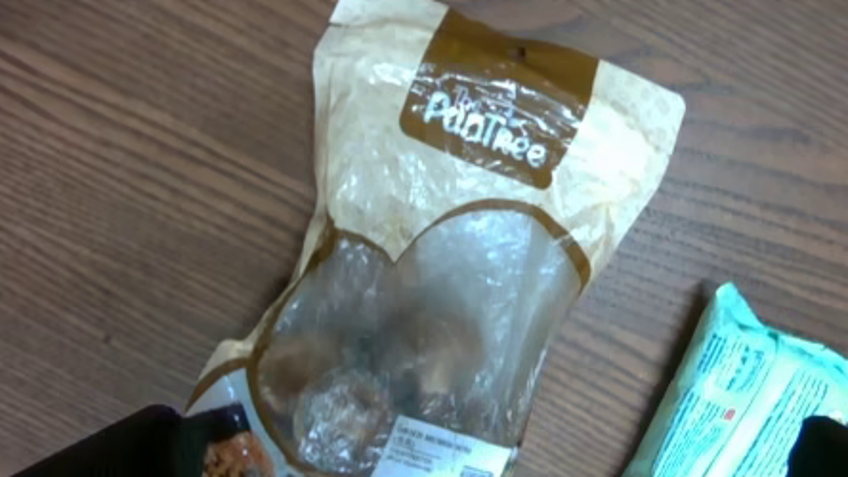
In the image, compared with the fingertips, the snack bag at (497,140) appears higher.
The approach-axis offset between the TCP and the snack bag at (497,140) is 0.17 metres.
